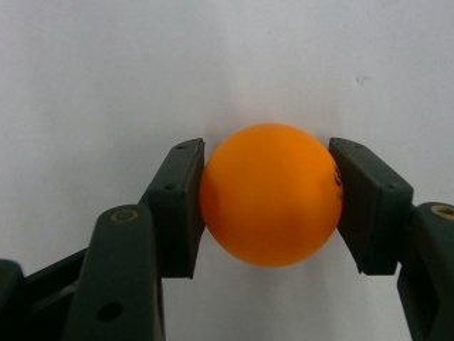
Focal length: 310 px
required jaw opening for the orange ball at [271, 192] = 3.8 centimetres.
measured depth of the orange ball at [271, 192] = 7.7 centimetres.
